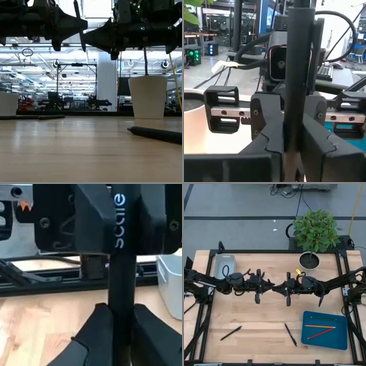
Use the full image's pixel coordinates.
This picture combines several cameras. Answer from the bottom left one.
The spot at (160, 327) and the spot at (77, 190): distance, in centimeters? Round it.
6 centimeters
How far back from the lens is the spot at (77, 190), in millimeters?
105 millimeters
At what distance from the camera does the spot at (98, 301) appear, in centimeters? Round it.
51 centimeters
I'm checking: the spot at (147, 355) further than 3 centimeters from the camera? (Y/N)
Y
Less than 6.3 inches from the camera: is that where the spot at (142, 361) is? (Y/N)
Y
